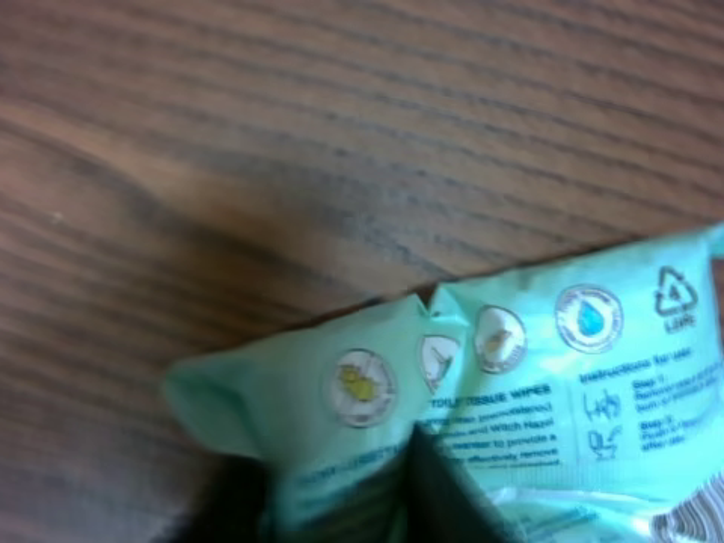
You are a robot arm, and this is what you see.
Taking depth into account, the spot at x=153, y=38 and the spot at x=195, y=496 are 10.1 cm apart.
The distance from the camera to the spot at x=421, y=412 is 9.5 cm.
The distance between the lens and the spot at x=374, y=208 is 11.3 cm.
Looking through the camera, the spot at x=664, y=36 is about 12.6 cm away.
The spot at x=457, y=276 and the spot at x=421, y=412 are 3.6 cm apart.
Relative to the camera, the spot at x=153, y=38 sits at a depth of 10.5 cm.
From the lens, the spot at x=411, y=154 is about 11.5 cm away.
